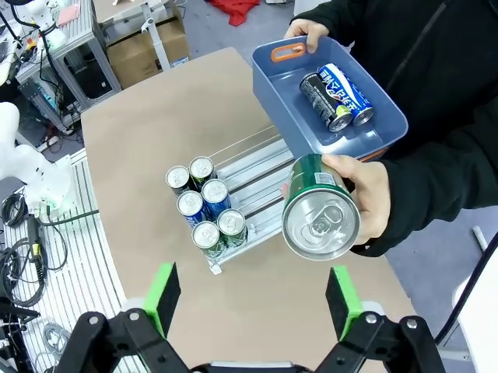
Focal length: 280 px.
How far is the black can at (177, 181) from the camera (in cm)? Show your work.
Actual size ~ 5.0 cm
Opposite edges: (169, 186), (190, 176)
Size in the image = sqrt((190 - 169)**2 + (186 - 176)**2) = 23 px
Distance from the camera = focal length * actual size / size in the image = 280 * 5.0 / 23 = 60.9 cm
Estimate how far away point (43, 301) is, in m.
0.71
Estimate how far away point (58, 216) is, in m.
0.83
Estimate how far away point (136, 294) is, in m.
0.60
